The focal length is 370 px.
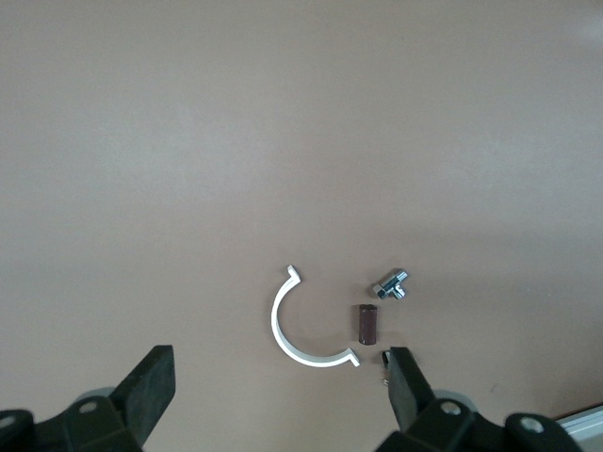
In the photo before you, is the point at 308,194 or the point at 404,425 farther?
the point at 308,194

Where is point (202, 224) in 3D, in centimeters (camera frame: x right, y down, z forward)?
(-16.9, -0.9, 60.4)

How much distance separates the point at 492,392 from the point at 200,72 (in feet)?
2.388

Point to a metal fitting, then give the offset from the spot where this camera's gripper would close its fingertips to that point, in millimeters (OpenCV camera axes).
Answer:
(392, 284), offset (154, 27, 430)

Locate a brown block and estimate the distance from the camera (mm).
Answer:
(366, 322), 596 mm

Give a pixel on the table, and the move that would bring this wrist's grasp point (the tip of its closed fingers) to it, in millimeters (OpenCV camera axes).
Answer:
[277, 378], offset (-36, 194, 466)

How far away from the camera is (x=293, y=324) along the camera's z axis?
62.0 cm

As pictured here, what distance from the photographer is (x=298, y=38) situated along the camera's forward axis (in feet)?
1.877

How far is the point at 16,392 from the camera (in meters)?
0.639

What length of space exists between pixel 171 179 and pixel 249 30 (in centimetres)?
26.7

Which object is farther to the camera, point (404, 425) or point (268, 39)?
point (268, 39)

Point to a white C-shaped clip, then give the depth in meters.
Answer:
(285, 346), 0.609 meters

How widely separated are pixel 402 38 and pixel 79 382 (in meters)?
0.795

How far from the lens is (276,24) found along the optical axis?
0.570 metres

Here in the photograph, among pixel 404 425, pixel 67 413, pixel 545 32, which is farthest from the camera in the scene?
pixel 545 32

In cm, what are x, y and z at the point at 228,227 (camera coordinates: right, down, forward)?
(-12.6, -0.4, 60.5)

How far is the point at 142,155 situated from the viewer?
0.594 meters

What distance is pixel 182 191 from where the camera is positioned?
0.599 meters

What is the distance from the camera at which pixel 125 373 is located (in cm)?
63.3

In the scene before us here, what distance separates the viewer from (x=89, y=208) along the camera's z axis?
604 mm

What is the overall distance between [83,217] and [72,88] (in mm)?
210
